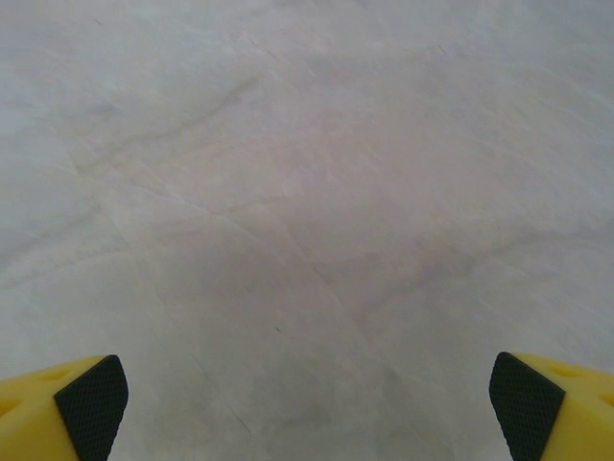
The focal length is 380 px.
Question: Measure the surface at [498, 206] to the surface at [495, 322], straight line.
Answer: 52 mm

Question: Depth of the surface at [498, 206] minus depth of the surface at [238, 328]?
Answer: 23 mm

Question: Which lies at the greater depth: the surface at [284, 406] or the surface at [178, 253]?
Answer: The surface at [178, 253]

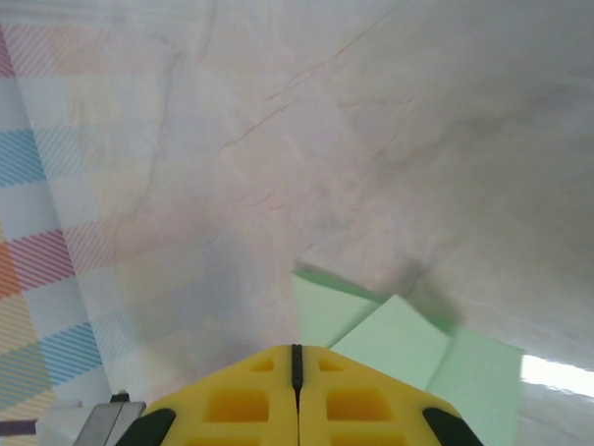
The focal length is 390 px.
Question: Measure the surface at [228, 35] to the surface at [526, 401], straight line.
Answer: 171 mm

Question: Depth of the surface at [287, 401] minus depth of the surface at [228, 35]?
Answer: -100 mm

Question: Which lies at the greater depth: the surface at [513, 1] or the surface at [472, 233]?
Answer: The surface at [472, 233]

